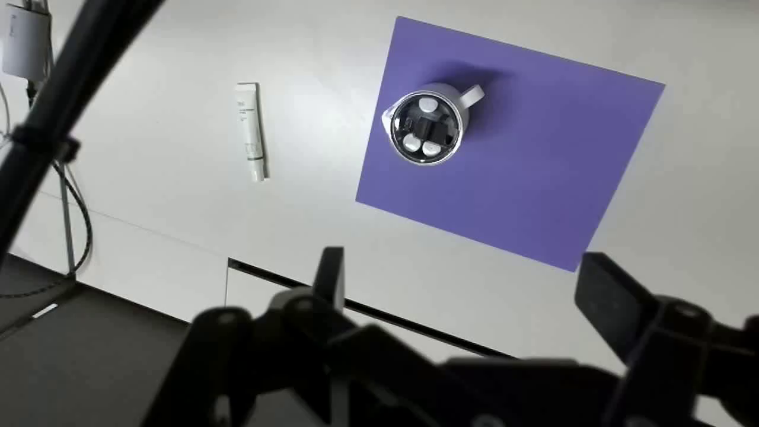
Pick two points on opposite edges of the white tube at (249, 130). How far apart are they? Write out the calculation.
Actual size ≈ 14.4 cm
Endpoints: (245, 82), (254, 181)
Size in pixels = sqrt((254 - 245)^2 + (181 - 82)^2) = 99 px
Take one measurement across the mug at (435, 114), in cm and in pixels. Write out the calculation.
Actual size ≈ 8.0 cm
Endpoints: (421, 87), (455, 152)
Size in pixels = sqrt((455 - 421)^2 + (152 - 87)^2) = 73 px
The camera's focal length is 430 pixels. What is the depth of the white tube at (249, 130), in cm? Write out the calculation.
Depth = focal length * actual size / size in pixels = 430 * 14.4 / 99 = 62.5 cm
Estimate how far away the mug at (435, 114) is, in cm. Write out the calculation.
Depth = focal length * actual size / size in pixels = 430 * 8.0 / 73 = 47.1 cm
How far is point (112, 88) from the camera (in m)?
0.690
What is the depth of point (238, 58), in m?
0.618
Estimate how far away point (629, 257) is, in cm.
58.5
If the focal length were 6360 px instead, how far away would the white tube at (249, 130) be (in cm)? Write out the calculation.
Depth = focal length * actual size / size in pixels = 6360 * 14.4 / 99 = 925.1 cm
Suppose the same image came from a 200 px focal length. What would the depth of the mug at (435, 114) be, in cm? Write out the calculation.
Depth = focal length * actual size / size in pixels = 200 * 8.0 / 73 = 21.9 cm
